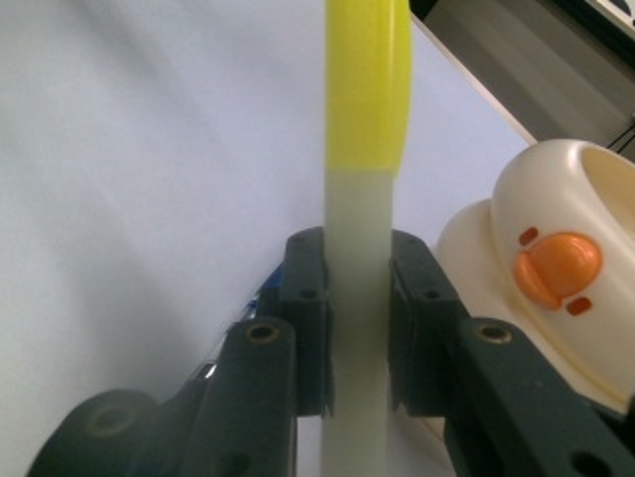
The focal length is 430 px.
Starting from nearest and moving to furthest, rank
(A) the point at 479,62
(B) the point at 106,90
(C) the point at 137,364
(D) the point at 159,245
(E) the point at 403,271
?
(E) the point at 403,271 < (C) the point at 137,364 < (D) the point at 159,245 < (B) the point at 106,90 < (A) the point at 479,62

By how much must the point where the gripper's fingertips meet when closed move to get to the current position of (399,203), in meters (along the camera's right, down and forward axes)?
(0.041, -0.027, 0.144)

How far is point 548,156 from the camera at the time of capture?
5.43 inches

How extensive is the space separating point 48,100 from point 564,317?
209 millimetres

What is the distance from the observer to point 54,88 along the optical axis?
0.188 m

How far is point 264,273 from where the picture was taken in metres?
0.179

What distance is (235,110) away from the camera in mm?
239

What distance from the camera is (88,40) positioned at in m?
0.218

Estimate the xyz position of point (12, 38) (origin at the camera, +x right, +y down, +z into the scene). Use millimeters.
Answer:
(-139, -91, 195)

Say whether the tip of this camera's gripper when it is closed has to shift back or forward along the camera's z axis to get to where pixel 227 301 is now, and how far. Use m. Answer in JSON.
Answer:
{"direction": "forward", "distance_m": 0.050}

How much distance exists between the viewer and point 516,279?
4.74 inches

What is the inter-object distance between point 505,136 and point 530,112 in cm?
120.5

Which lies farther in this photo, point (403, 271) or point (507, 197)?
point (507, 197)

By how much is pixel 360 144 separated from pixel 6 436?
114 millimetres

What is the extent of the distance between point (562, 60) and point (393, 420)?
4.978 feet

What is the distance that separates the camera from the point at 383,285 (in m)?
0.088

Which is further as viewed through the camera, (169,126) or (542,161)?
(169,126)

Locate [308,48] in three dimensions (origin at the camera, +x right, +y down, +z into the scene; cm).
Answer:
(-0.7, -14.6, 33.0)

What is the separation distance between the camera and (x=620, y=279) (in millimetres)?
108

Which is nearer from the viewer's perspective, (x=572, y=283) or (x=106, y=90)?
(x=572, y=283)

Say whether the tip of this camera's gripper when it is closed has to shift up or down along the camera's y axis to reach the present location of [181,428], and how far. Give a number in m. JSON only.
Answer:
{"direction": "down", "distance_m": 0.019}

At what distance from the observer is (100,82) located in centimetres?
20.4

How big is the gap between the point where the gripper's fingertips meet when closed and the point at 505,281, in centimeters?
5.4

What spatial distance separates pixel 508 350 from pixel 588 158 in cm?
12.5

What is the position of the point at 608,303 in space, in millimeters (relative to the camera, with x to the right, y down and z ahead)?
(73, 16, 108)

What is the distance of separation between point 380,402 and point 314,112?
0.217 meters

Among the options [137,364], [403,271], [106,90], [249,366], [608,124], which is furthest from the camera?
[608,124]
